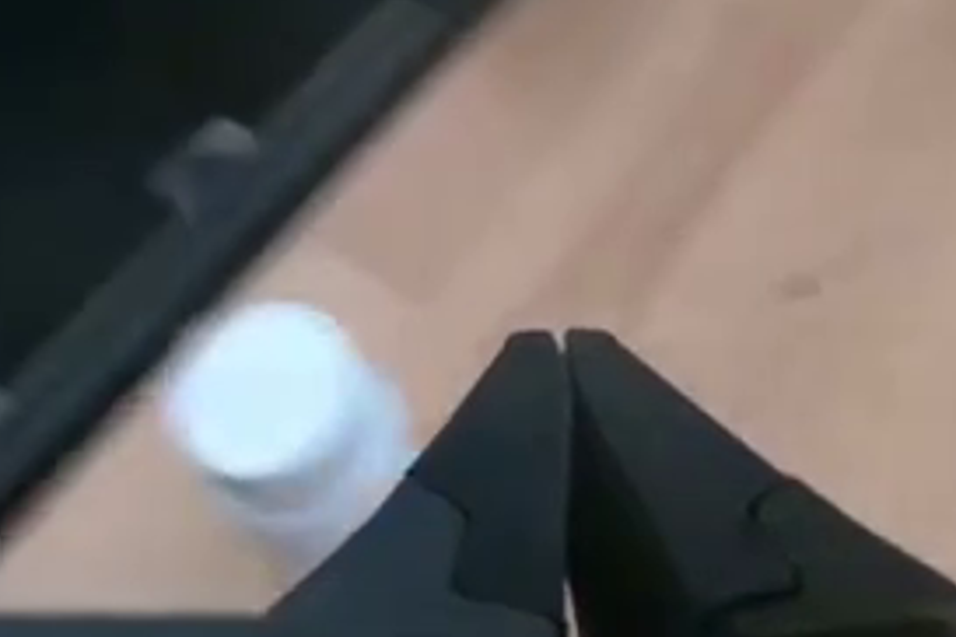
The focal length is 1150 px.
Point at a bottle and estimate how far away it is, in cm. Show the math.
Location: (288, 418)
Edges: (214, 495), (358, 357)
Size in the image = √((358 − 214)² + (495 − 357)²) = 199 px
Actual size ≈ 3.5 cm
Distance = focal length × actual size ÷ size in the image = 1150 × 3.5 ÷ 199 = 20.2 cm
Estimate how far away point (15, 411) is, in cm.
29.9
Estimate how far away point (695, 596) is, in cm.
6.4
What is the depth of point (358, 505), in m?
0.213
